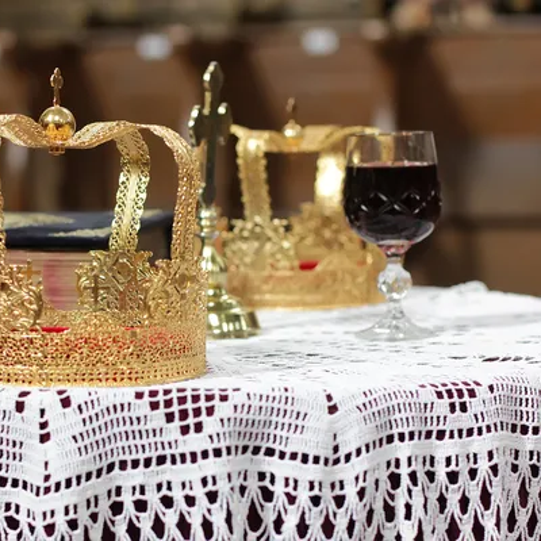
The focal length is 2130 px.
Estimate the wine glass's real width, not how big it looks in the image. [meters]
About 0.07 m across.
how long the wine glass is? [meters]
0.16 m end to end.
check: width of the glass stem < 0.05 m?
Yes
